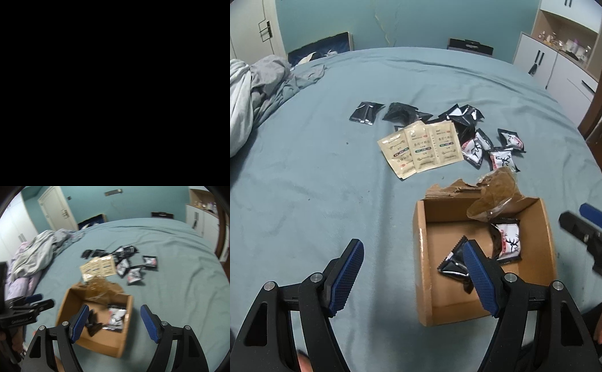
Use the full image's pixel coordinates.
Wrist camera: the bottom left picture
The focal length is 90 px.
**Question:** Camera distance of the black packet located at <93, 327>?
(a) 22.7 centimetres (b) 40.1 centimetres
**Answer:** (a)

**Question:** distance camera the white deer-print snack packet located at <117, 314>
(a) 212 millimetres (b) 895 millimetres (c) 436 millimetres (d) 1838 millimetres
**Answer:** (a)

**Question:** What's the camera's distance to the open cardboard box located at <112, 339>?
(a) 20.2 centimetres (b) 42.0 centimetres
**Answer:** (a)

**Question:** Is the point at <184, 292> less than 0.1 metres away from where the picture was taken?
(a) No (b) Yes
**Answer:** (a)

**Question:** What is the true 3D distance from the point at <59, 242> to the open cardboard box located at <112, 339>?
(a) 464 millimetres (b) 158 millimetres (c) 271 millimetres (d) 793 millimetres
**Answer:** (d)

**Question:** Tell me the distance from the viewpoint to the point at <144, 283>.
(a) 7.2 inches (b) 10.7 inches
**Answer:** (b)

